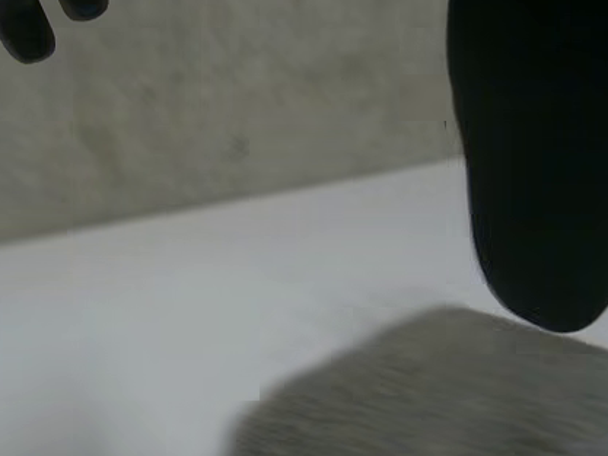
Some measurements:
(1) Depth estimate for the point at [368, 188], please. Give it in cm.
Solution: Approx. 81.4 centimetres.
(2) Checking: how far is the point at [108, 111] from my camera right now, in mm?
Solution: Approx. 641 millimetres.
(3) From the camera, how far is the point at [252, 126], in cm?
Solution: Approx. 74.6 centimetres.
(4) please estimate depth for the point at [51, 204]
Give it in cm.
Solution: Approx. 63.4 centimetres.
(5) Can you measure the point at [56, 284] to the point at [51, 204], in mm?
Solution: Approx. 154 millimetres.
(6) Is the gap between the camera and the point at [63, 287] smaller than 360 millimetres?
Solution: No.
